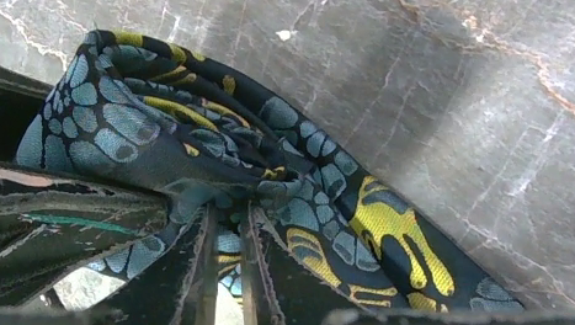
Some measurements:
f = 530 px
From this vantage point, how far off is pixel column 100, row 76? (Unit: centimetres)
11.6 centimetres
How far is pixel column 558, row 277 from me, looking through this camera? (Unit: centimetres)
13.9 centimetres
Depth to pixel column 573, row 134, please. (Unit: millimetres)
135 millimetres
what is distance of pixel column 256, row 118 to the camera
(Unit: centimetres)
16.6 centimetres
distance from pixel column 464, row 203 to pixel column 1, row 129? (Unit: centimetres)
12.3 centimetres
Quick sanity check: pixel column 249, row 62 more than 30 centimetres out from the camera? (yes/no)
No
